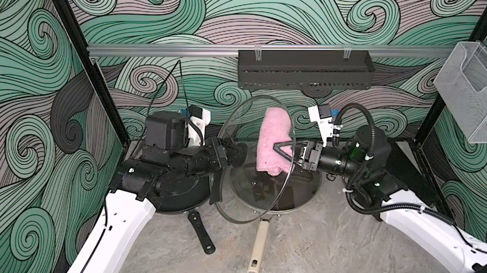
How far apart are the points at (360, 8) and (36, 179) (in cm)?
99.7
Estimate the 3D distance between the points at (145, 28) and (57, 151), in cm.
44.7
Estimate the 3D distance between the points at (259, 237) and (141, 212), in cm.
44.4
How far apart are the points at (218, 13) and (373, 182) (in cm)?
66.1
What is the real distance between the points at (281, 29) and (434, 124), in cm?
70.0
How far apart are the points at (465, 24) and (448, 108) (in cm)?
24.5
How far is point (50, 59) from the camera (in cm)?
83.9
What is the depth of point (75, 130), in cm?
95.7
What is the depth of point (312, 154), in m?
0.622
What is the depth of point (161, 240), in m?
0.960
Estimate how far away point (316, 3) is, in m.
0.879
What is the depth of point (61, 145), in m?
0.882
